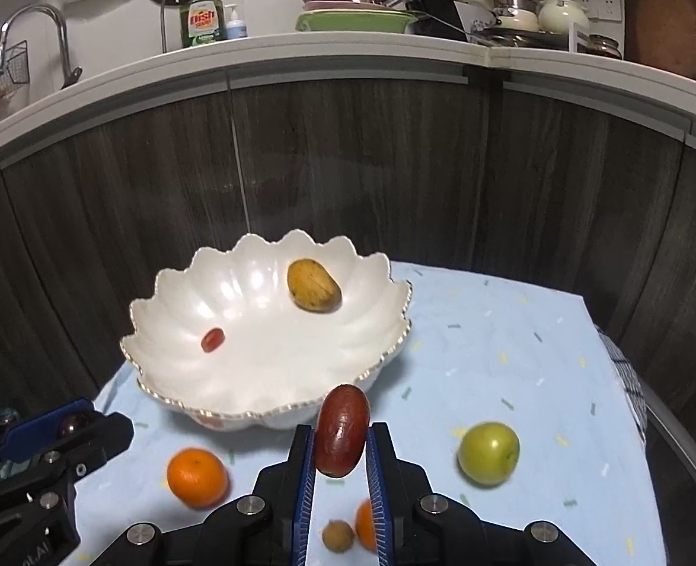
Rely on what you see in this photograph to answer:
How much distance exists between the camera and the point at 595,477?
0.223 metres

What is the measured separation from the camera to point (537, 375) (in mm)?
331

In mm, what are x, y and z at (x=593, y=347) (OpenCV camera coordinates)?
(284, 64, 350)

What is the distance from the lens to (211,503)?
0.220 metres

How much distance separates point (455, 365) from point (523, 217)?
0.357 metres

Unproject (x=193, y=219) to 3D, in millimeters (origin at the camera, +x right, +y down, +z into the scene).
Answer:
(-242, -106, 540)

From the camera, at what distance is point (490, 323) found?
0.404 meters

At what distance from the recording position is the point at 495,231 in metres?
0.658

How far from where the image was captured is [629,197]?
357 millimetres

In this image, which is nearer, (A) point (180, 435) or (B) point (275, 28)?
(A) point (180, 435)

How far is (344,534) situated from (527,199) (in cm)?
56.1

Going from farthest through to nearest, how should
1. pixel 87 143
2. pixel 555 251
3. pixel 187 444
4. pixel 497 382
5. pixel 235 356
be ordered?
1. pixel 555 251
2. pixel 87 143
3. pixel 235 356
4. pixel 497 382
5. pixel 187 444

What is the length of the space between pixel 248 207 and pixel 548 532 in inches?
22.52

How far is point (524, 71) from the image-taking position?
457 mm

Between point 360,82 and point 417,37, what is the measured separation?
12.2cm

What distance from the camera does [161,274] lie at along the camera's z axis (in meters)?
0.381

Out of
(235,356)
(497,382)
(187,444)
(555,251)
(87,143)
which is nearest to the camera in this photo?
(187,444)

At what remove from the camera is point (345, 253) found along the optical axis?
1.424 ft

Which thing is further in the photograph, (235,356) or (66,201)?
(66,201)

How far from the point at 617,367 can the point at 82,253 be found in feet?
2.572

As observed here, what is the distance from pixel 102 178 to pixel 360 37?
43.3 cm

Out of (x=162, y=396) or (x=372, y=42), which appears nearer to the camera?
(x=162, y=396)

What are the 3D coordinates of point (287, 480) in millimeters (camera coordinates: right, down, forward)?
(-14, 47, 77)
